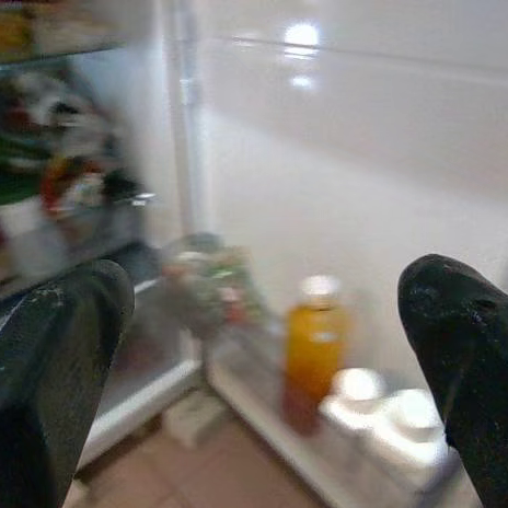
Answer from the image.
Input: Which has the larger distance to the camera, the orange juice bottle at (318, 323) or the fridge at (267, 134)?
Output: the fridge
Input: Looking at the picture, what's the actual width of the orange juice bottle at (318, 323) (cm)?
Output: 5.7 centimeters
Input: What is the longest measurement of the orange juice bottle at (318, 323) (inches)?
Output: 5.7 inches
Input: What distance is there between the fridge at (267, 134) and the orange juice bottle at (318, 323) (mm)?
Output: 223 millimeters
